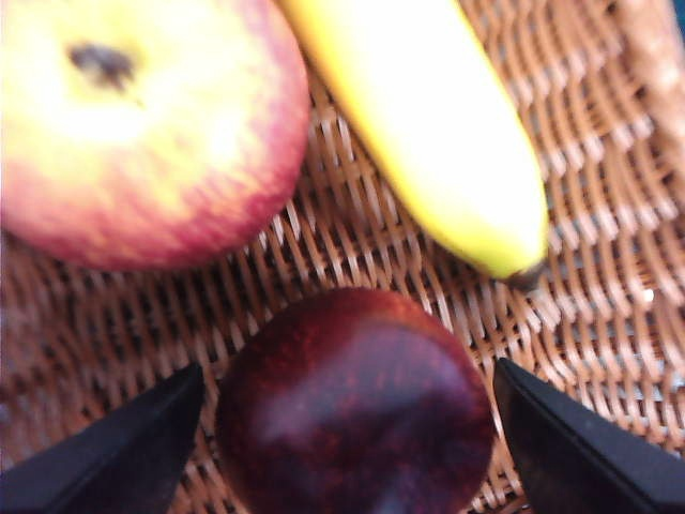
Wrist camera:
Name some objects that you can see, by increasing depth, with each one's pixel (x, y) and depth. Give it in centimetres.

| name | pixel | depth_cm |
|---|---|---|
| red yellow apple | [136, 134] | 8.1 |
| red yellow apple | [347, 401] | 9.1 |
| yellow banana | [413, 79] | 11.5 |
| brown wicker basket | [597, 87] | 12.0 |

